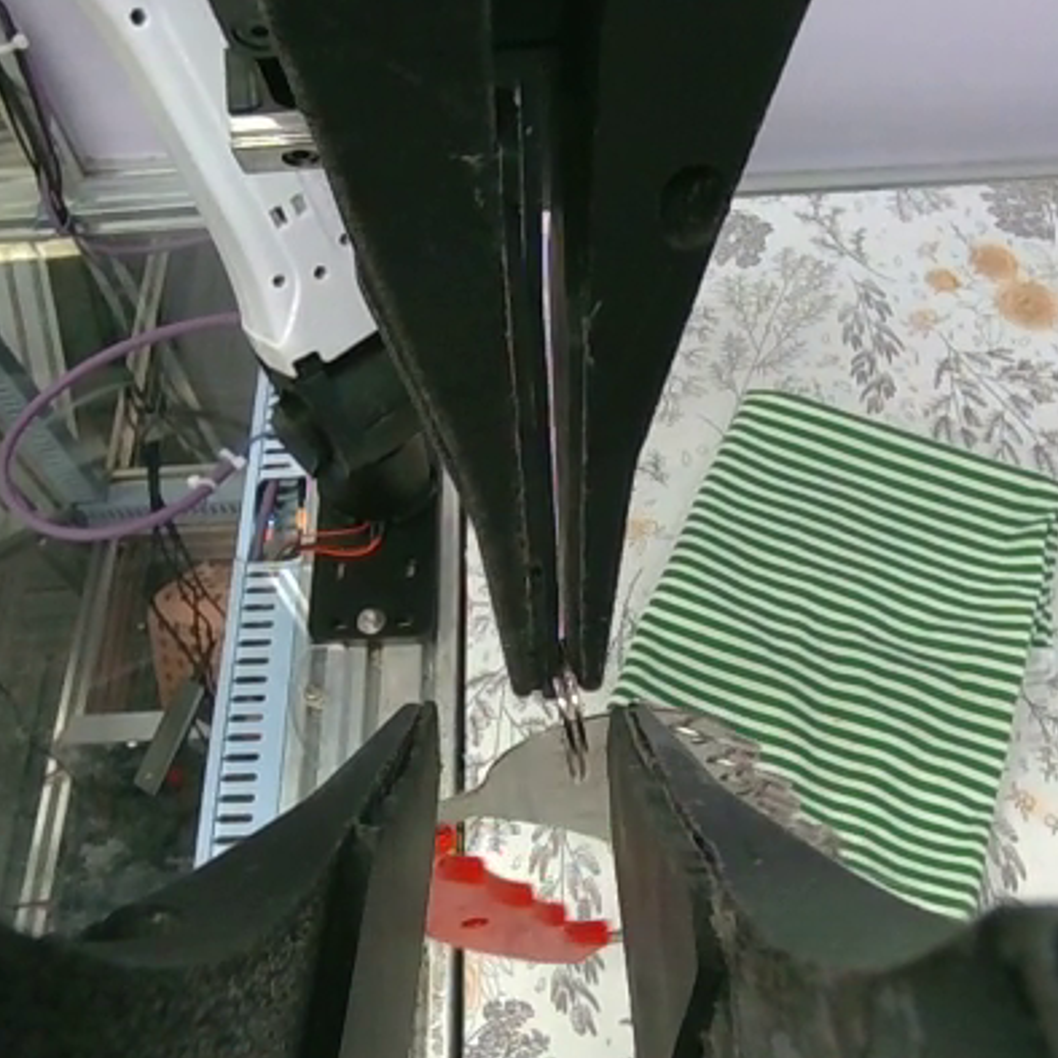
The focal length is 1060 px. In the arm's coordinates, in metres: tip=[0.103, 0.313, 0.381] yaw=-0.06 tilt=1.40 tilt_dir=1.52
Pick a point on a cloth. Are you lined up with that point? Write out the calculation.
Cloth: pixel (847, 610)
Going straight down, the gripper lands at: (585, 1042)
Error right in the image ≈ 0.145 m
Error up in the image ≈ 0.209 m
Image right, in the arm's axes = (cos(yaw), sin(yaw)) = (cos(-0.06), sin(-0.06)) = (0.998, -0.060)
Image up, in the arm's axes = (-sin(yaw), cos(yaw)) = (0.060, 0.998)
Move = error right * image right + error up * image up = 0.145 * (0.998, -0.060) + 0.209 * (0.060, 0.998) = (0.157, 0.200) m
New position = tip + move = (0.103, 0.313) + (0.157, 0.200) = (0.260, 0.513) m
Distance to move = sqrt(0.157^2 + 0.200^2) = 0.254 m
Lined up (within 0.02 m)? 0.254 >= 0.02, so no
